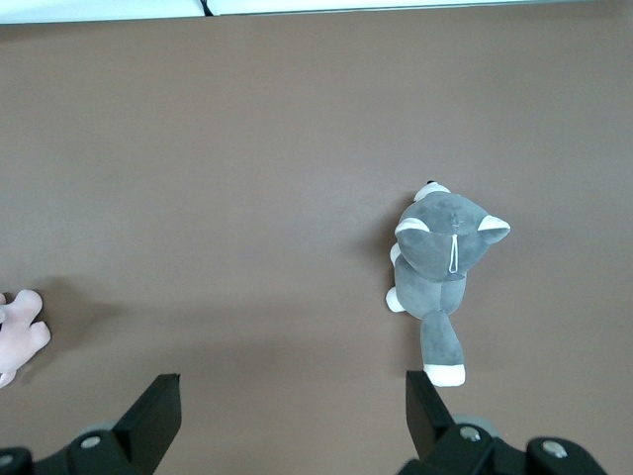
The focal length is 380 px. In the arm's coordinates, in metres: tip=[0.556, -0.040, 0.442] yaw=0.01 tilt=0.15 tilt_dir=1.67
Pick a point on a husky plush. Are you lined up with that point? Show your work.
Husky plush: pixel (445, 233)
Going straight down, the gripper lands at: (313, 285)
Offset right in the image ≈ 0.164 m
Offset up in the image ≈ 0.074 m
Image right, in the arm's axes = (cos(yaw), sin(yaw)) = (cos(0.01), sin(0.01)) = (1.000, 0.010)
Image up, in the arm's axes = (-sin(yaw), cos(yaw)) = (-0.010, 1.000)
Move = offset right · image right + offset up · image up = 0.164 · (1.000, 0.010) + 0.074 · (-0.010, 1.000) = (0.163, 0.076) m
Goal = tip + move = (0.556, -0.040) + (0.163, 0.076) = (0.719, 0.036) m
Length of the move = √(0.163² + 0.076²) = 0.180 m
Lined up (within 0.02 m)? 0.180 ≥ 0.02, so no
